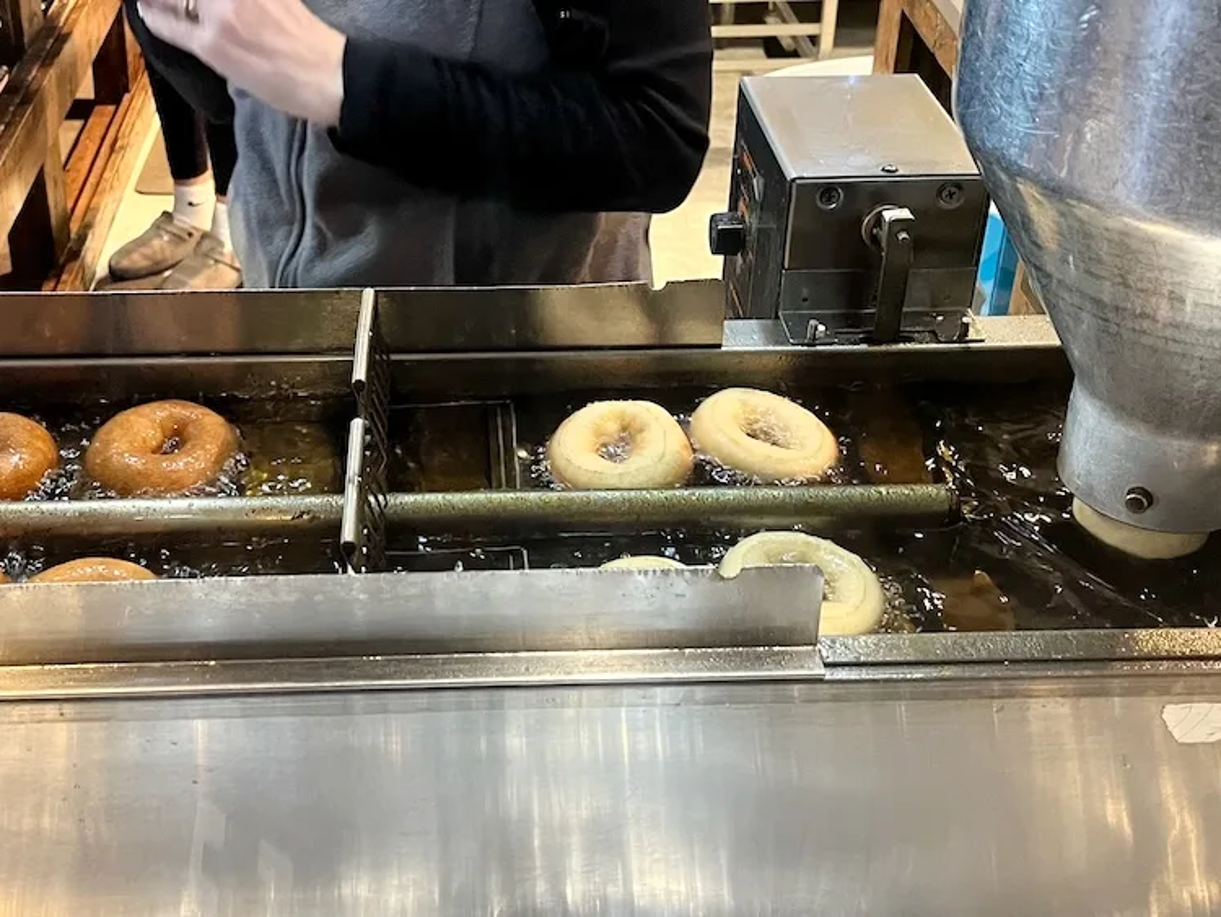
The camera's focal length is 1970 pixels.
Is the blue plastic container seen at (997, 267) further away from the camera than the pale uncooked doughnut seen at (837, 577)? Yes or no?
Yes
farther from camera: the point at (202, 427) or the point at (275, 740)?
The point at (202, 427)
How far away from the viewer does the point at (1132, 197) sit, in inches?
32.4 inches
Tell me the distance from the camera to the point at (347, 668). Use inches.
37.0 inches
Based on this photo, what's the distance between the blue plastic container seen at (997, 267) and the pale uncooked doughnut seen at (837, 577), in inches?
28.3 inches
